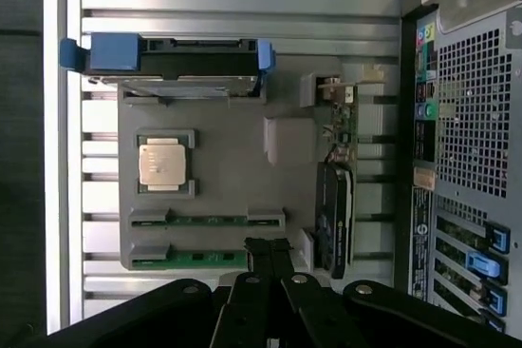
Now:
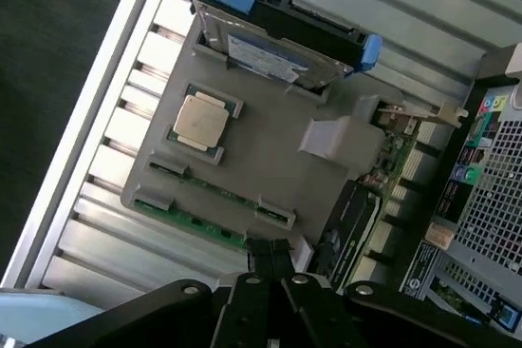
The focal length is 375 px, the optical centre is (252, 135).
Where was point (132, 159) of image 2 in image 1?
[117, 223]
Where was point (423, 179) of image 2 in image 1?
[392, 129]
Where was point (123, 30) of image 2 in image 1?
[58, 110]
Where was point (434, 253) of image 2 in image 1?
[429, 194]
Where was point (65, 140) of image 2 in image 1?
[49, 232]
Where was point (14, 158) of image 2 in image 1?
[36, 246]
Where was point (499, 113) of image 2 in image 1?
[433, 42]
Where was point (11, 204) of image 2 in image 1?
hidden
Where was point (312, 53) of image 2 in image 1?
[214, 78]
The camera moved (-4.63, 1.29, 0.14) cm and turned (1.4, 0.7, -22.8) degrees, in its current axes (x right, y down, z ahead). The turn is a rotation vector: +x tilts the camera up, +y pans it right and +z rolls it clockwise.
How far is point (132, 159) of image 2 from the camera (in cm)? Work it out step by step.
In image 1: (117, 223)
Lens distortion: small
Without the rotation = (117, 223) rotated by (-1.4, -0.7, 22.8) degrees = (86, 172)
Disparity in x = 86 - 132 = -46 px
Pixels from centre = 86 - 252 = -166 px
Depth = (focal length × move right - pixels from centre × move ahead) / disparity = (375 × (-4.63) - (-166) × 0.14) / (-46) = (-1736.25 - (-23.24)) / (-46) = -1713.01 / (-46) = 37.2 cm
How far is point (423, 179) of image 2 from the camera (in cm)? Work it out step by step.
In image 1: (392, 129)
Lens distortion: small
Without the rotation = (392, 129) rotated by (-1.4, -0.7, 22.8) degrees = (377, 192)
Disparity in x = 377 - 423 = -46 px
Pixels from centre = 377 - 252 = 125 px
Depth = (focal length × move right - pixels from centre × move ahead) / disparity = (375 × (-4.63) - 125 × 0.14) / (-46) = (-1736.25 - 17.5) / (-46) = -1753.75 / (-46) = 38.1 cm
